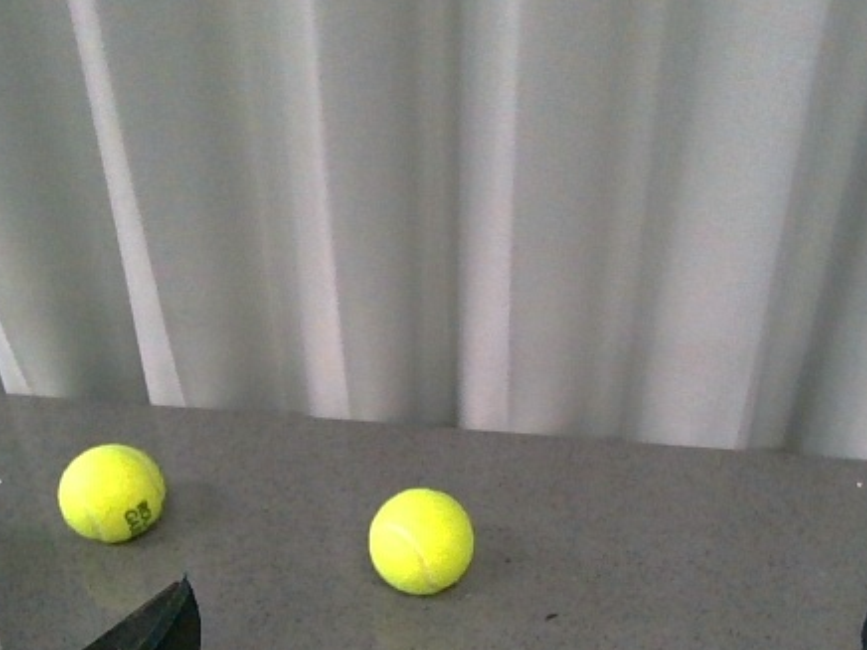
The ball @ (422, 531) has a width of seven centimetres.
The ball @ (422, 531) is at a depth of fifty centimetres.
